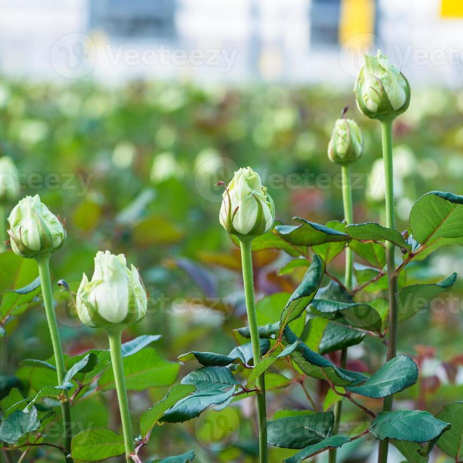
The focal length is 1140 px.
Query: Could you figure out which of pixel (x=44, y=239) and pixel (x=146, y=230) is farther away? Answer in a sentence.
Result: Pixel (x=146, y=230) is further.
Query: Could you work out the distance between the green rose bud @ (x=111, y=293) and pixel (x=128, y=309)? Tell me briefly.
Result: Around 1.6 cm, point to point.
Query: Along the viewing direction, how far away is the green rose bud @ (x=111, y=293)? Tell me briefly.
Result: Somewhere near 79.3 cm.
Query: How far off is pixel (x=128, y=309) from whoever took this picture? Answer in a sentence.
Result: I'd estimate 79.7 cm.
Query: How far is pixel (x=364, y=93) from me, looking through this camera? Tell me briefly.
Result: 86.4 cm, roughly.
